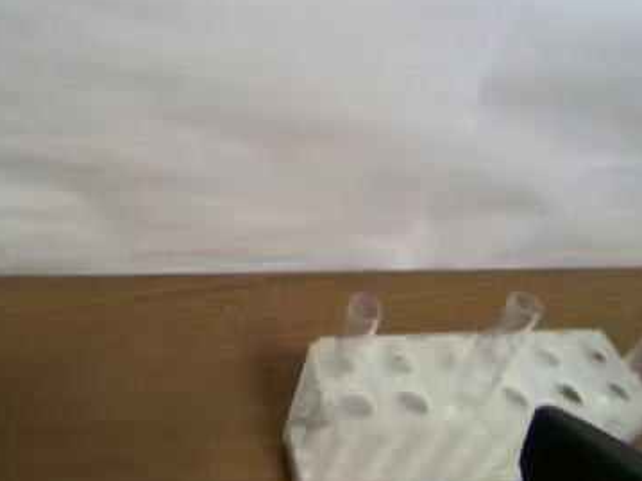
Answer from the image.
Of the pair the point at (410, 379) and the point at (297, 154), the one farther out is the point at (297, 154).
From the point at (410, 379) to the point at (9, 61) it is 28.7 centimeters.
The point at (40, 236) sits 39.9 centimeters from the camera.
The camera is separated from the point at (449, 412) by 31.1 centimeters.
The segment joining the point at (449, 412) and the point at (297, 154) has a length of 19.4 centimeters.
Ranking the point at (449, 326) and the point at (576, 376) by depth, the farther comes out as the point at (449, 326).
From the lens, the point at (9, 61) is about 31.3 centimeters away.
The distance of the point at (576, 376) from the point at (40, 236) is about 35.6 centimeters.
